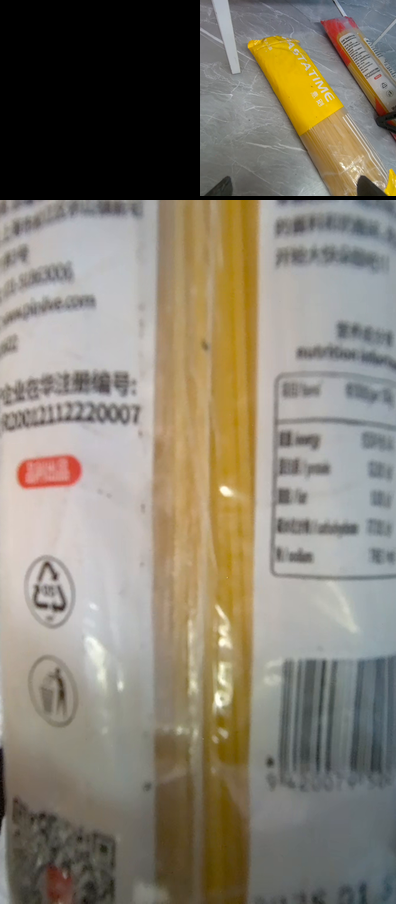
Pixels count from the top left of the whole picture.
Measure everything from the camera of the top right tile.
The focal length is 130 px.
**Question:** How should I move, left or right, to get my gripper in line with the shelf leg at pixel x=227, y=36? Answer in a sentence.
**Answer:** Aligning the TCP with the shelf leg at pixel x=227, y=36 requires a shift to the left.

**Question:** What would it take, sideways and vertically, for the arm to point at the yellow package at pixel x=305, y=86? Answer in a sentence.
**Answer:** To line the gripper up with the yellow package at pixel x=305, y=86, it should move 0.012 m right and 0.033 m up.

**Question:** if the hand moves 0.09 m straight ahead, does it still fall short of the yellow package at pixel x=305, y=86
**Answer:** Yes.

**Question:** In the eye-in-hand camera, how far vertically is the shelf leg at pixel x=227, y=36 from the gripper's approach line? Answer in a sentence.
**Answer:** The tool-frame vertical offset from the gripper line to the shelf leg at pixel x=227, y=36 comes out to 0.091 m up.

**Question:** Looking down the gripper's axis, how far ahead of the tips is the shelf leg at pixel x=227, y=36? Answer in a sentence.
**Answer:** The forward offset of the shelf leg at pixel x=227, y=36 from the gripper's fingertips along the approach axis is 0.095 m.

